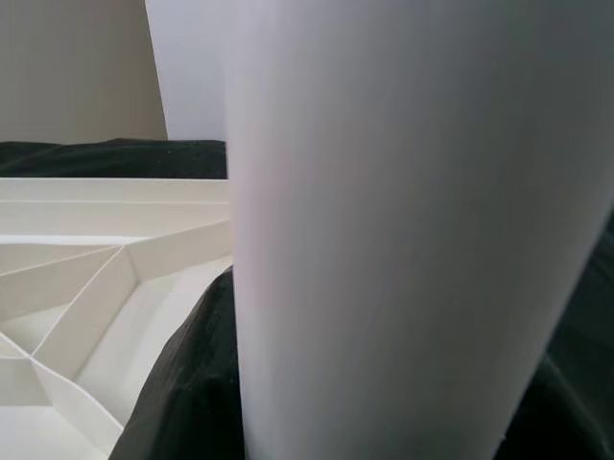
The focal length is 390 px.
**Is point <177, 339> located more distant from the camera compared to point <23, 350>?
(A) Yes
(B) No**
B

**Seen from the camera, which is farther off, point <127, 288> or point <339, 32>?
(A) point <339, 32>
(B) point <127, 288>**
B

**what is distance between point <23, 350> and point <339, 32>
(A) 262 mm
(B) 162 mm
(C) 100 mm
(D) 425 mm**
A

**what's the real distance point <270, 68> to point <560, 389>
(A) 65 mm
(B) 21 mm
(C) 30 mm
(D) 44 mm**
A

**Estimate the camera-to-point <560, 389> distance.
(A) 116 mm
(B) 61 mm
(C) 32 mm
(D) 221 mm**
B

